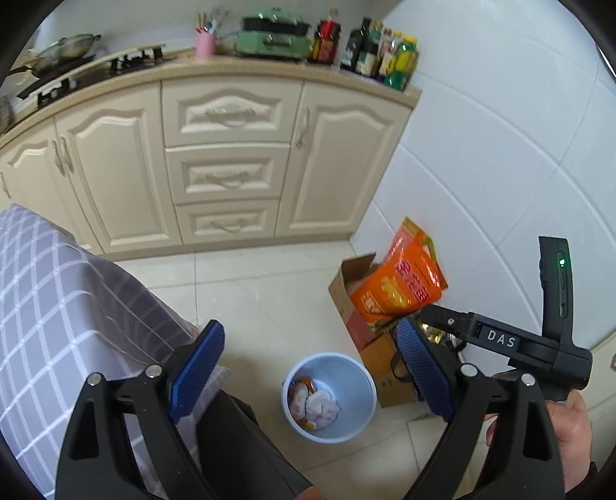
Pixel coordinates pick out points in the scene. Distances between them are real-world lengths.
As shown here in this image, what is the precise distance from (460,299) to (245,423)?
0.707 m

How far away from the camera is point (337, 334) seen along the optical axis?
0.907m

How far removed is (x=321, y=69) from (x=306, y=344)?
942mm

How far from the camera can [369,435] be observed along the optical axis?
0.673 m

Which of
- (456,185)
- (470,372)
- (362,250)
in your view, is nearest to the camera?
(470,372)

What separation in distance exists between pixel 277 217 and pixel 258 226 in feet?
0.278

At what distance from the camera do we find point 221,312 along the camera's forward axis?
838 mm

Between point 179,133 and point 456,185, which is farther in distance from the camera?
point 456,185

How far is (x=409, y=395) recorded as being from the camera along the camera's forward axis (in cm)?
62.5

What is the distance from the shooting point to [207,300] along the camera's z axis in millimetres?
852

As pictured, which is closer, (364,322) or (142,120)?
(142,120)

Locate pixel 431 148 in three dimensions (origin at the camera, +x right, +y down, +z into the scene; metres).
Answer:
(0.402, -0.358, 0.657)

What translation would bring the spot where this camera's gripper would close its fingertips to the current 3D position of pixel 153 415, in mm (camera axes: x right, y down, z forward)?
(-45, 11, -85)

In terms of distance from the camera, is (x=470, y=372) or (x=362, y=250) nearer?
(x=470, y=372)

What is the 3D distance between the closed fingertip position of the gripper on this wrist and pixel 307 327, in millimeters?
801

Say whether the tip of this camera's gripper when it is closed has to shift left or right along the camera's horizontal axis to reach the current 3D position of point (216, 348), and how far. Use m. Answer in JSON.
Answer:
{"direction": "left", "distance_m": 0.043}

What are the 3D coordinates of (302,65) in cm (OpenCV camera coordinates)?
(-2.1, -52.5, 49.6)

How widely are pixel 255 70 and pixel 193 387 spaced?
2.217 ft

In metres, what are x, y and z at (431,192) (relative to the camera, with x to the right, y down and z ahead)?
(0.406, -0.215, 0.701)

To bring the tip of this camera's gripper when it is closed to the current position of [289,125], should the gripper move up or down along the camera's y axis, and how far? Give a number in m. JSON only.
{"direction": "up", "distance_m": 0.430}

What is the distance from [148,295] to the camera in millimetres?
234

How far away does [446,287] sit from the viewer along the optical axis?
0.697 meters

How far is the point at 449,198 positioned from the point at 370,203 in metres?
0.423

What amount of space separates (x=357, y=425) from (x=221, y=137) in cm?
91.1

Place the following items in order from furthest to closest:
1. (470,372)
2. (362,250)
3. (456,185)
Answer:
(362,250)
(456,185)
(470,372)

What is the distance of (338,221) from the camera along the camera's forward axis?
1.079 meters

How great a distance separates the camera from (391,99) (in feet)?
2.071
